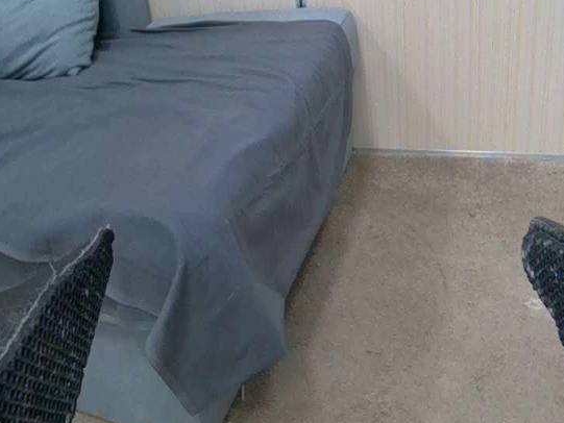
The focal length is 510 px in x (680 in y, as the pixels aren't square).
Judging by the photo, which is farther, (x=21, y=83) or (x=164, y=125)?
(x=21, y=83)

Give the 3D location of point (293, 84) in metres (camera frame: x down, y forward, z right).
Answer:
(-0.159, 0.853, 0.019)

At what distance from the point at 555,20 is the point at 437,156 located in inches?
12.90

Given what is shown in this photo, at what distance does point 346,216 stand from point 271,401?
414mm

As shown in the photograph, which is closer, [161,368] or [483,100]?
[161,368]

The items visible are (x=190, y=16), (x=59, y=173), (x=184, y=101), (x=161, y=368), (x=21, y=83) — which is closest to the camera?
(x=161, y=368)

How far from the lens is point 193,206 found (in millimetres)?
598

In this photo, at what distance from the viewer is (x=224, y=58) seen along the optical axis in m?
0.98

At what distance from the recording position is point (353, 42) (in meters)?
1.17

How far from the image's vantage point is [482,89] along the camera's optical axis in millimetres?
1139

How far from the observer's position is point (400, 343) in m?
0.82

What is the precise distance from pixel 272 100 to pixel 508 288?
465 mm

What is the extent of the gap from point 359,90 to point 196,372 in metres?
0.78

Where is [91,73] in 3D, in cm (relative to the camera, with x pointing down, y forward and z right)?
(-21.8, 106.3, -40.2)

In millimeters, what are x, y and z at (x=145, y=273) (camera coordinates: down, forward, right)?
(54, 594, -159)

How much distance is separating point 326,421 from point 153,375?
249mm

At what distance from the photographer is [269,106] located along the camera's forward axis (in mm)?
788

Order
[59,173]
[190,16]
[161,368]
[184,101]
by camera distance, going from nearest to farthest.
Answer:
[161,368]
[59,173]
[184,101]
[190,16]

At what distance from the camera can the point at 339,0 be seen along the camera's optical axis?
3.851ft

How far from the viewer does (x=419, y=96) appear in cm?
119.6

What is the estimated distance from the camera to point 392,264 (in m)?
0.96

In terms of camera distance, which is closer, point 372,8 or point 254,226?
point 254,226

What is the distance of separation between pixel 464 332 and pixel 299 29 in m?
0.56
